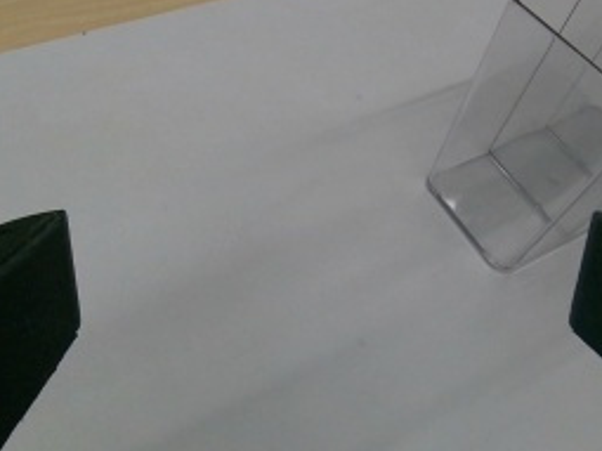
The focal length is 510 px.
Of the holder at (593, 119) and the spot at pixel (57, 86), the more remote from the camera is the spot at pixel (57, 86).
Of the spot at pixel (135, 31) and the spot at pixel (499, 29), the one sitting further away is the spot at pixel (135, 31).
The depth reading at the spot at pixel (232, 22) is 30.8 cm.
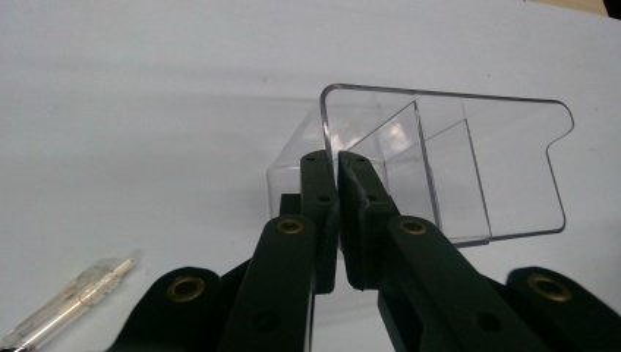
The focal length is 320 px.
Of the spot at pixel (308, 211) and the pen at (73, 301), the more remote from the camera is the pen at (73, 301).
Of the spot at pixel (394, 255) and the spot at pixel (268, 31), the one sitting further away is the spot at pixel (268, 31).
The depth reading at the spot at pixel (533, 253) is 25.8 cm.
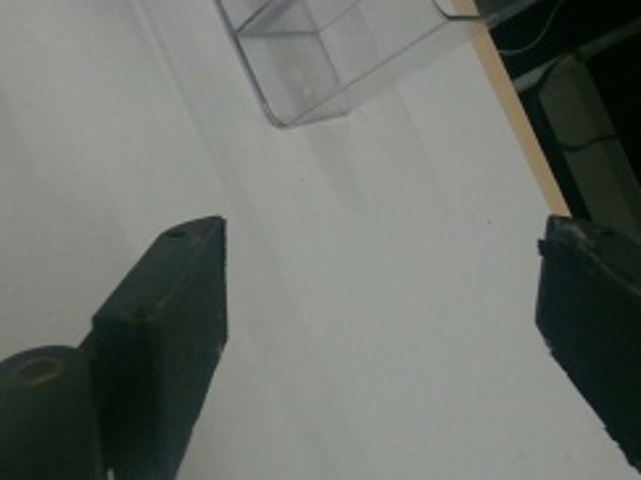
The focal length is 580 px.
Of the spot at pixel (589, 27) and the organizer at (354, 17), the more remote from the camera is the spot at pixel (589, 27).
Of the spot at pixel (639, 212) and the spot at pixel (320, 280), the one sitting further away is the spot at pixel (639, 212).
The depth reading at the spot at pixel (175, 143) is 20.2 cm.
